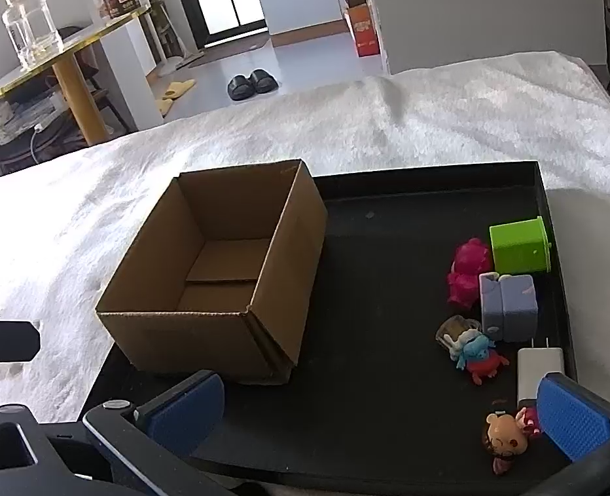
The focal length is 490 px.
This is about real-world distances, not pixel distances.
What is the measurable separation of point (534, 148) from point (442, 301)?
27.1 centimetres

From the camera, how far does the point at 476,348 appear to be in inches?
13.31

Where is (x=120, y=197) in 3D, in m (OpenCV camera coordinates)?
(-0.314, -0.084, 0.784)

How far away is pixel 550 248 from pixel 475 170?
0.140m

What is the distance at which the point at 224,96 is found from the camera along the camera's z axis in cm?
239.4

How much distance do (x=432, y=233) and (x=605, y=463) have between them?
41.9cm

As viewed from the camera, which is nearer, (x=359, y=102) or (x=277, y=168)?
(x=277, y=168)

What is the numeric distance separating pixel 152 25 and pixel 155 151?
265.1cm

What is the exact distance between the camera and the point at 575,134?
53.4 centimetres

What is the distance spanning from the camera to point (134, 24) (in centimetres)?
282.3

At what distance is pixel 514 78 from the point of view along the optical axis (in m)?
0.677

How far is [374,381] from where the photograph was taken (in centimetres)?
36.6

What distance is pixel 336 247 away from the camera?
1.637ft

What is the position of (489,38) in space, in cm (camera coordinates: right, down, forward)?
(63.4, -75.7, 154.0)

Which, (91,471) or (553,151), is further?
(553,151)

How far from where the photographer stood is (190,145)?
86.4 centimetres

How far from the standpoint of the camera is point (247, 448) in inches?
13.89

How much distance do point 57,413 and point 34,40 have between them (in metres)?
0.914

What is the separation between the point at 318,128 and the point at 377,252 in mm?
349

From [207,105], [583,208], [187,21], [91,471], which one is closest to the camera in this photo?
[91,471]

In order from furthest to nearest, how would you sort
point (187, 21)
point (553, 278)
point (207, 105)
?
point (187, 21) > point (207, 105) > point (553, 278)

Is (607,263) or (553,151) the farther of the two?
(553,151)

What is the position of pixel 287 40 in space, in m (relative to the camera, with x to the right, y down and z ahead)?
(-0.141, -1.265, 2.817)
